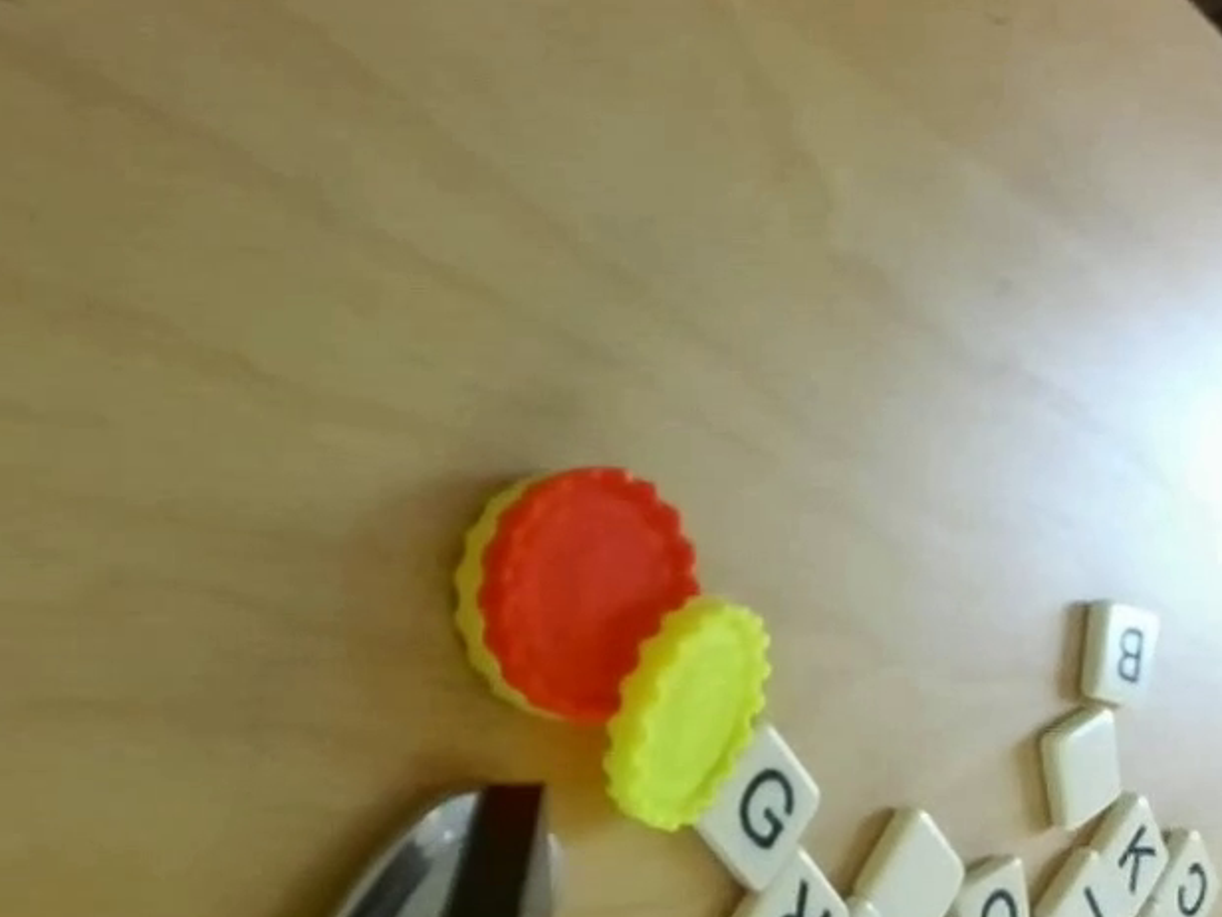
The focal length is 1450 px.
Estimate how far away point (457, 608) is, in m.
0.177
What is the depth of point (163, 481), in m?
0.153
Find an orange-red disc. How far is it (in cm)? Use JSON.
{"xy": [592, 586], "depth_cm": 17.8}
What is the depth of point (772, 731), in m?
0.211
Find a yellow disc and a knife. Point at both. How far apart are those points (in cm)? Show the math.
Yellow disc: at (687, 715), depth ~ 18.6 cm
Knife: at (397, 880), depth ~ 17.1 cm
Offset in the image plane ~ 3.9 cm
Depth offset = 18.6 - 17.1 = 1.5 cm
Distance = sqrt(offset in the image plane**2 + depth offset**2) = sqrt(3.9**2 + 1.5**2) = 4.2 cm
